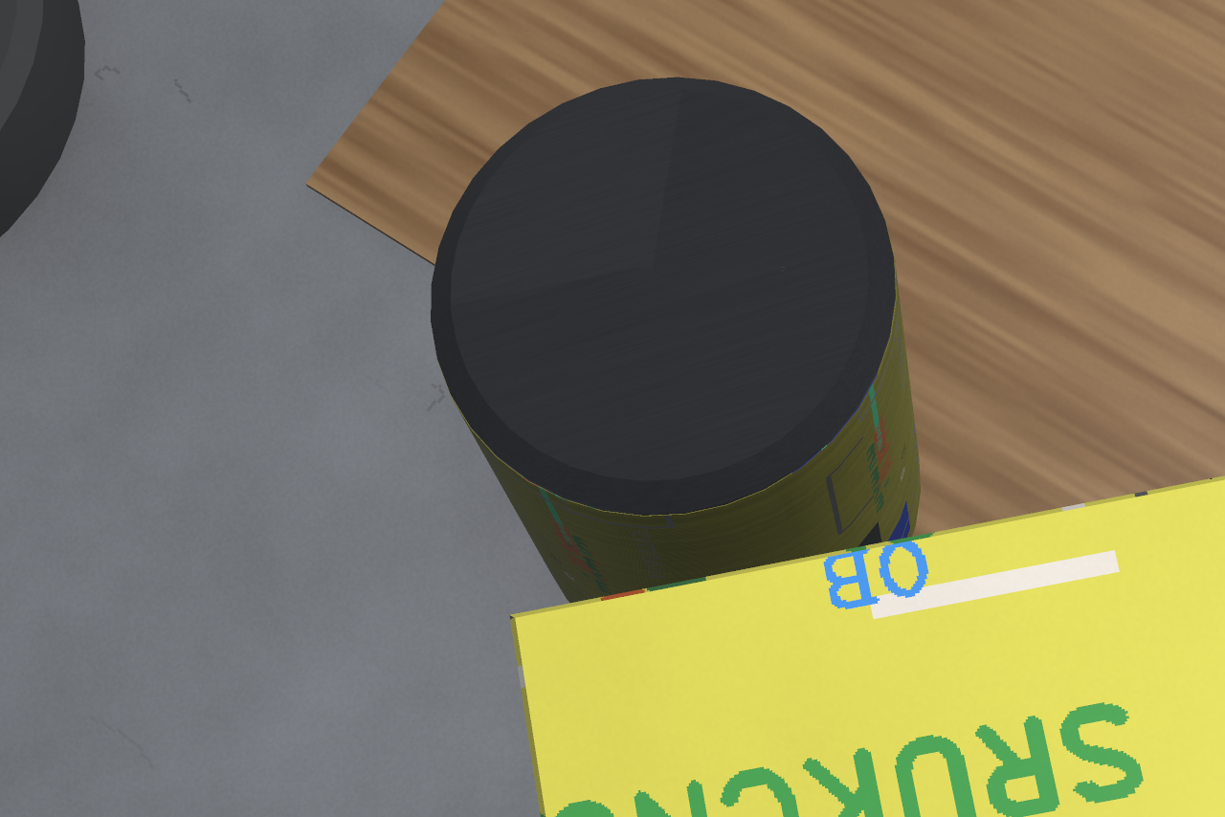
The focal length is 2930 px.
Q1. How much more depth does the spot at pixel (851, 141) have than the can at (679, 338)? Report lengths in centimeters. Reply in plain English.
A1. My estimate is 12.7 centimeters.

Q2. How much more depth does the spot at pixel (401, 433) have than the spot at pixel (793, 243)? Report lengths in centimeters. Reply in plain English.
A2. My estimate is 11.9 centimeters.

Q3. How much more depth does the spot at pixel (1100, 226) have than the spot at pixel (846, 339)? Report lengths in centimeters. Reply in plain English.
A3. My estimate is 11.8 centimeters.

Q4. What depth would a depth sensor at the camera report for the spot at pixel (478, 328)? Report lengths in centimeters. Reply in plain English.
A4. The camera is 46.0 centimeters from the spot at pixel (478, 328).

Q5. I'd like the distance from the camera to the spot at pixel (726, 321). Report lengths in centimeters. Reply in plain English.
A5. Roughly 45.4 centimeters from the viewpoint.

Q6. How far does the spot at pixel (851, 141) sit from the can at (679, 338)? Report lengths in centimeters. Reply in plain English.
A6. It's about 13.9 centimeters.

Q7. I'd like to know the distance between the spot at pixel (726, 321) and the spot at pixel (401, 433). Report lengths in centimeters. Reply in plain English.
A7. It's about 13.7 centimeters.

